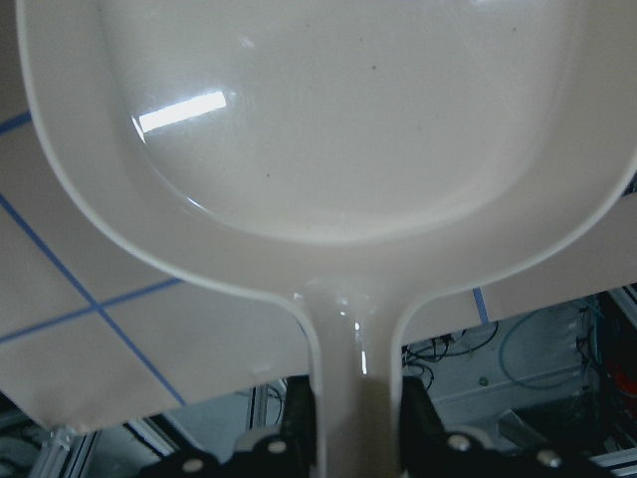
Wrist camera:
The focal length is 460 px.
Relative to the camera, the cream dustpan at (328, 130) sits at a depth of 208 mm.
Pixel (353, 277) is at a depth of 168 mm.
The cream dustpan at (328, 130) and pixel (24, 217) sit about 465 mm from each other.
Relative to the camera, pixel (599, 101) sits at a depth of 182 mm.
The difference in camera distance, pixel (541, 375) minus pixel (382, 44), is 1630 mm.
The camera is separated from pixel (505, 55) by 197 mm.
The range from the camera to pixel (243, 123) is 207 mm.
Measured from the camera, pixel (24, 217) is 524 mm away.
